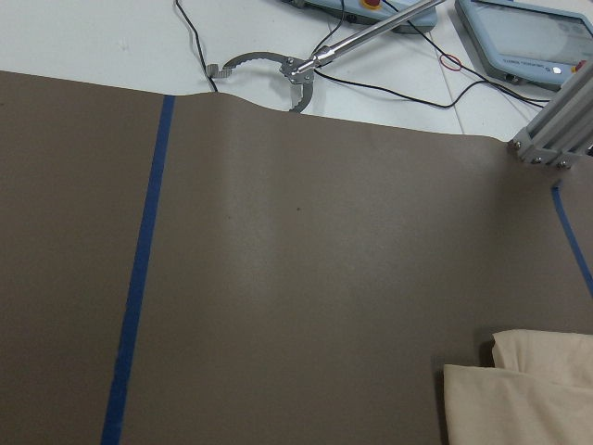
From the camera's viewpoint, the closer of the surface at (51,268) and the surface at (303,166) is the surface at (51,268).
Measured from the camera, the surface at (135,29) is 0.599 meters away.
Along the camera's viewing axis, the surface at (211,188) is 0.359 meters out.
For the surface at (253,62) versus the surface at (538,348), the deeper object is the surface at (253,62).
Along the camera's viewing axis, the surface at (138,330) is 0.286 meters out.
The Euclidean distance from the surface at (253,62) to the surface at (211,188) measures 0.326 meters.
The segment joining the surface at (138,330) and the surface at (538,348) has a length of 0.302 meters.
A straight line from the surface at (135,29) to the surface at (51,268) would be 0.433 meters long.
